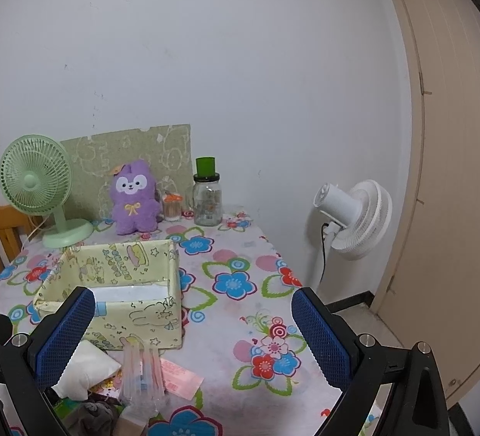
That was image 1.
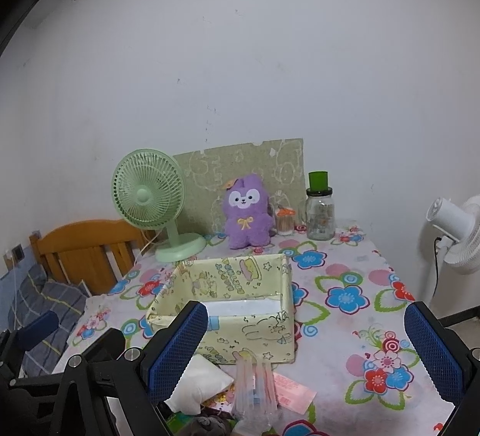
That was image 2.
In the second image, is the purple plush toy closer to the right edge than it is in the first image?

Yes.

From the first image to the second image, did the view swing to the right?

No.

